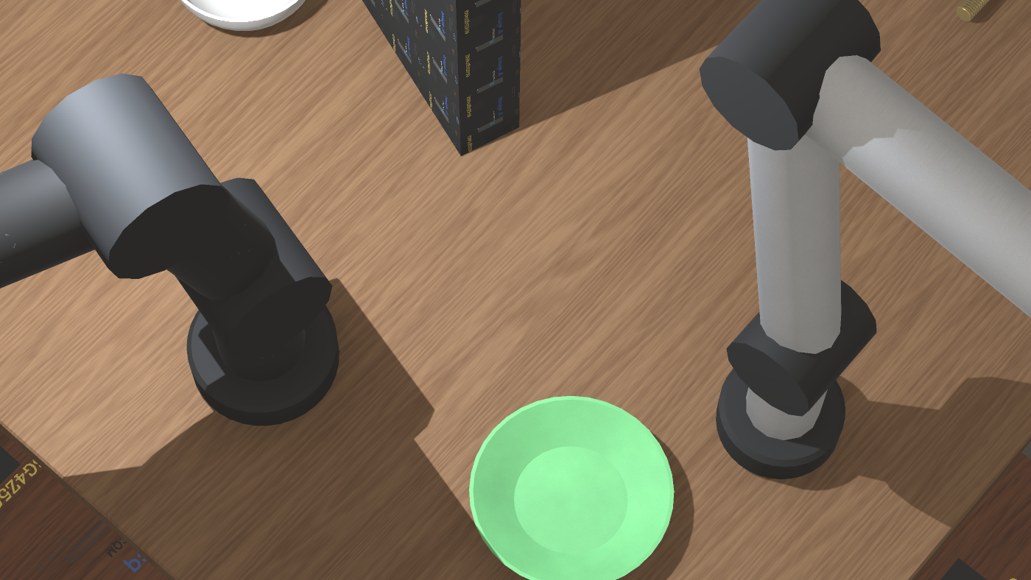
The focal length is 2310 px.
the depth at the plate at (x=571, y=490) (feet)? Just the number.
5.8
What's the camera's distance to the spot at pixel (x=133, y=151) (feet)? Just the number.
4.6
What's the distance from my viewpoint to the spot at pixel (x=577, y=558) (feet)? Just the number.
5.7
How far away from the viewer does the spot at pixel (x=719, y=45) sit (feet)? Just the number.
4.4
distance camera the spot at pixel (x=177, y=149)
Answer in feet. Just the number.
4.7
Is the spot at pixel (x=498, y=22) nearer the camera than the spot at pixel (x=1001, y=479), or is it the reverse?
spot at pixel (x=498, y=22)
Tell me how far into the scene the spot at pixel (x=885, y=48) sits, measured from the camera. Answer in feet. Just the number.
6.3
